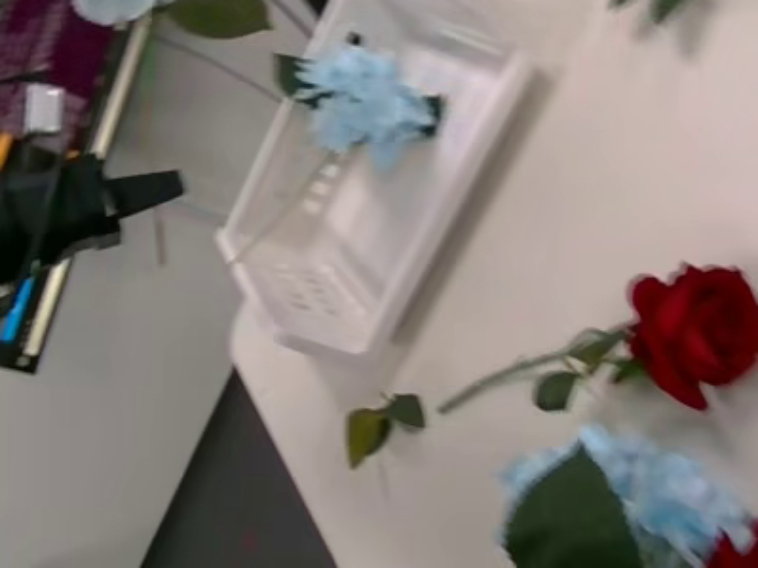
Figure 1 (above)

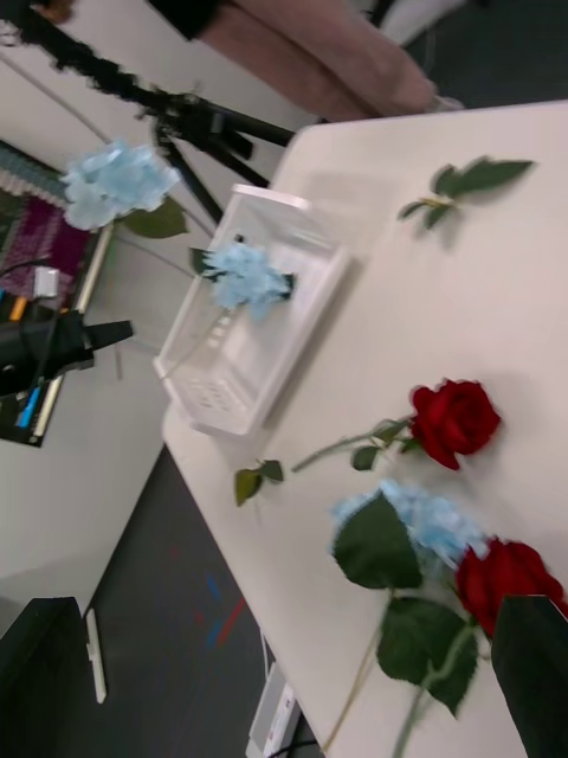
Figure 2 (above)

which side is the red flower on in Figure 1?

right

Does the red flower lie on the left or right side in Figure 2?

right

